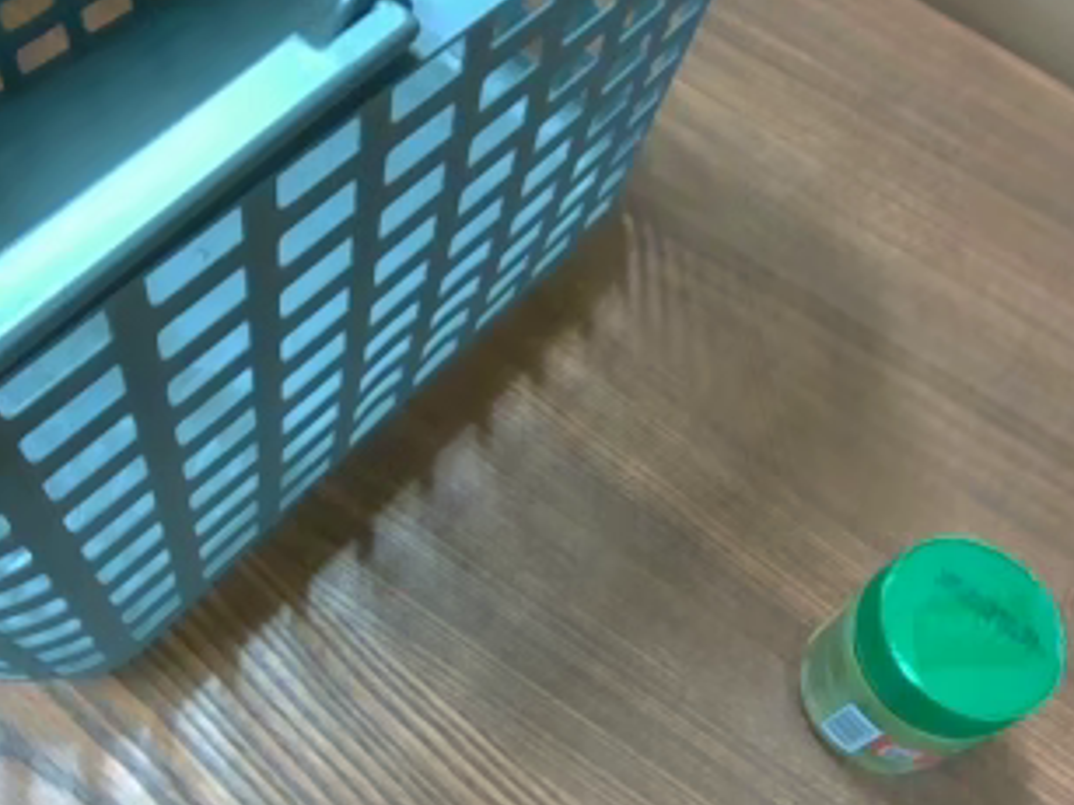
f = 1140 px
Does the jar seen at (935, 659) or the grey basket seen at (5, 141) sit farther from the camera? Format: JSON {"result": "grey basket"}
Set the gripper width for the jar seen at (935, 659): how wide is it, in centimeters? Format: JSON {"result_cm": 6.2}
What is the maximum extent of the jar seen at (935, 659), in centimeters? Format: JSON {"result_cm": 9.5}
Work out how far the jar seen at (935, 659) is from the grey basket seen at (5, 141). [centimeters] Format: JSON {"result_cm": 44.1}
